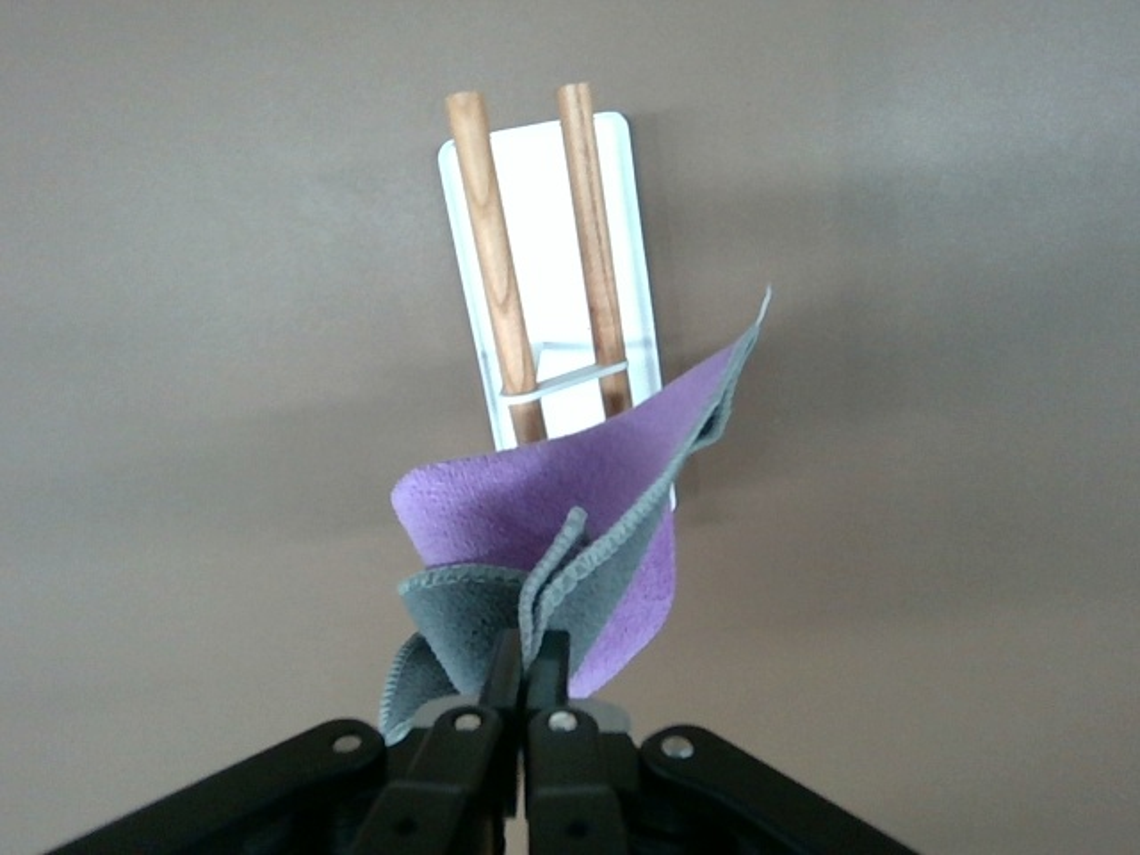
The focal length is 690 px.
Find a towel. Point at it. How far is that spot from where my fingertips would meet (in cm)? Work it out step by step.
Where the fingertips would meet: pixel (532, 696), depth ≈ 16.4 cm
Towel: pixel (496, 553), depth ≈ 21.7 cm
Ahead = object depth - fingertip depth = 21.7 - 16.4 = 5.3 cm
Right of the fingertips ≈ -1.5 cm
Down from the fingertips ≈ -2.5 cm
Total distance = sqrt(ahead^2 + right^2 + down^2) = sqrt(5.3^2 + (-1.5)^2 + (-2.5)^2) = 6.0 cm
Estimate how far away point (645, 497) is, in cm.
20.2
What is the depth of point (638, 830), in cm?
10.8
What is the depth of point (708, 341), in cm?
41.2
